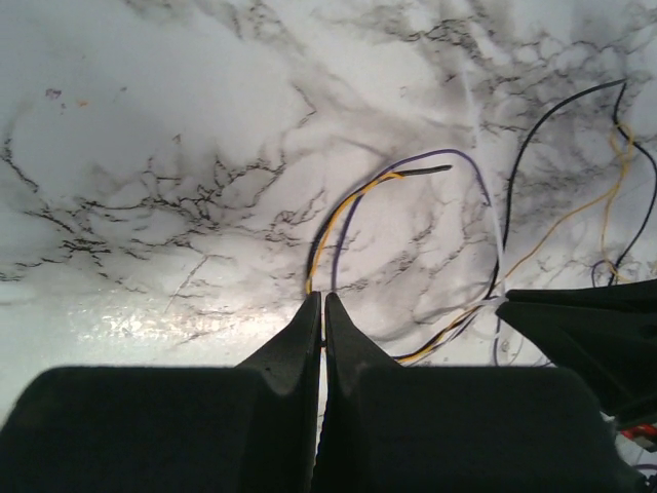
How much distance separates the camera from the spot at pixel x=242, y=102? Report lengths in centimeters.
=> About 15.6 centimeters.
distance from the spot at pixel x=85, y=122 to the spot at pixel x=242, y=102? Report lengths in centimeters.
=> About 5.5 centimeters.
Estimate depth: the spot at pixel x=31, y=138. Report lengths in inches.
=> About 4.9 inches.
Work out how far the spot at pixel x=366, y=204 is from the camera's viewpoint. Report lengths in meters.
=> About 0.203 meters.
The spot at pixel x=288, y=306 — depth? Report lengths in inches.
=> About 7.7 inches.
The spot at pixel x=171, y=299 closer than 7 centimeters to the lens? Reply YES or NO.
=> NO.
